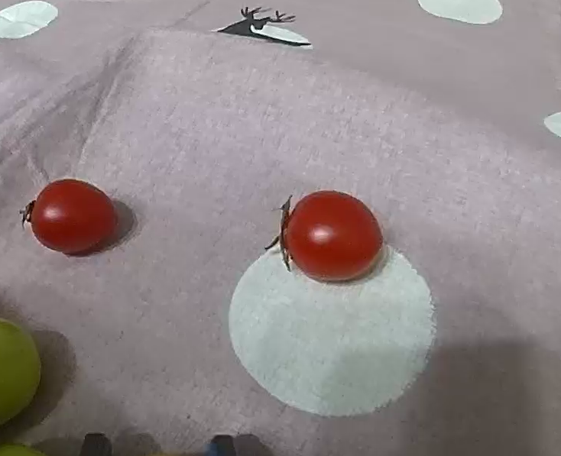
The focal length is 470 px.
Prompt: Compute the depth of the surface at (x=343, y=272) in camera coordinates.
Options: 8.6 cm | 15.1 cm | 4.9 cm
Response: 15.1 cm

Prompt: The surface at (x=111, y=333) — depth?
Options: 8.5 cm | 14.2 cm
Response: 14.2 cm

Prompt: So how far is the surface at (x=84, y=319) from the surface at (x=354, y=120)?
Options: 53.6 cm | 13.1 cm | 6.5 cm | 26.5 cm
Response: 13.1 cm

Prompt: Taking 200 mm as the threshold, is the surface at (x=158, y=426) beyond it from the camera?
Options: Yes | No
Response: No

